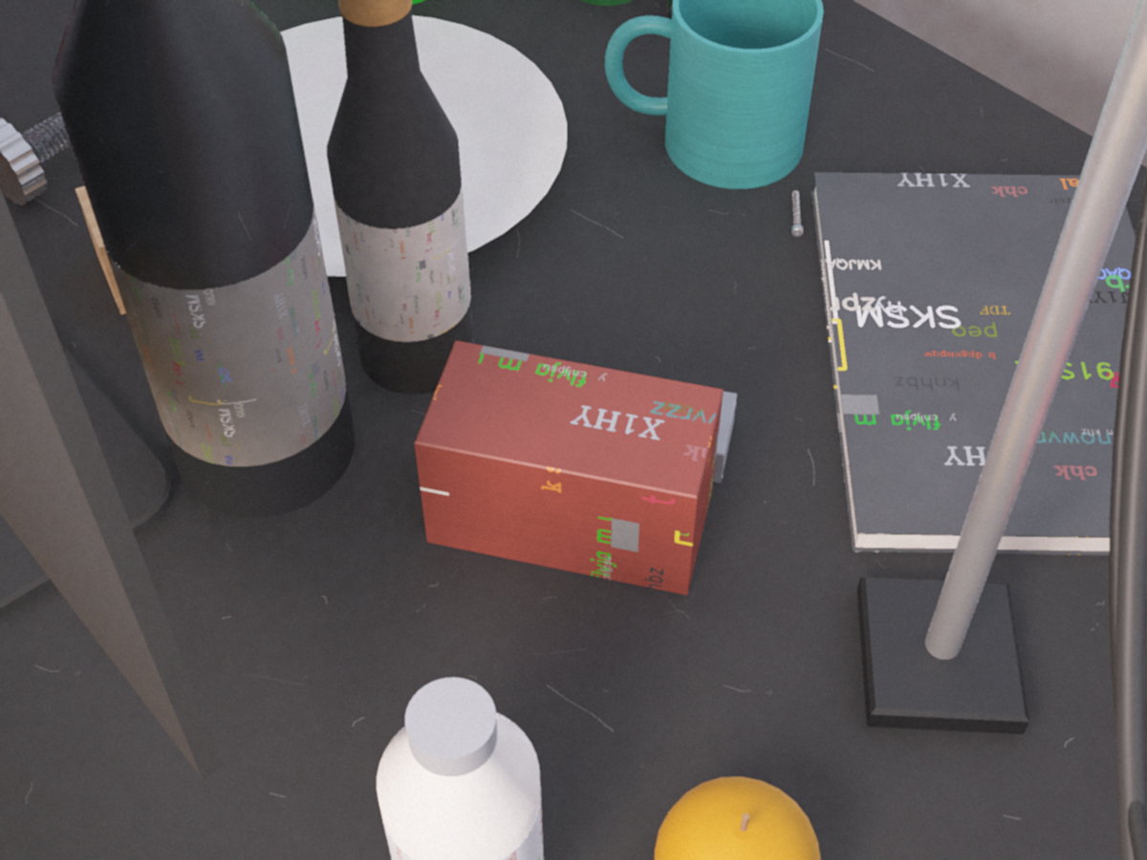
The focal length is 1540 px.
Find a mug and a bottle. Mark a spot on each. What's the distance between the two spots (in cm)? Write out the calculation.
Mug: pixel (728, 89), depth: about 82.8 cm
Bottle: pixel (460, 781), depth: about 51.2 cm
Offset in the image plane: about 32.4 cm
Depth offset = 82.8 - 51.2 = 31.6 cm
Distance = sqrt(offset in the image plane^2 + depth offset^2) = sqrt(32.4^2 + 31.6^2) = 45.3 cm
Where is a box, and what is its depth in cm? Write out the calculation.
Location: (569, 465)
Edges: (543, 565), (583, 364)
Span in pixels = sqrt((583 - 543)^2 + (565 - 364)^2) = 205 px
Physical span: about 9.6 cm
Depth = focal length * physical span / span in pixels = 1540 * 9.6 / 205 = 72.1 cm
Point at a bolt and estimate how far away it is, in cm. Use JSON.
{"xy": [796, 215], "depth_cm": 86.0}
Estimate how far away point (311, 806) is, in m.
0.64
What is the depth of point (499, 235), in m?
0.82
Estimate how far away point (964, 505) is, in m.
0.72
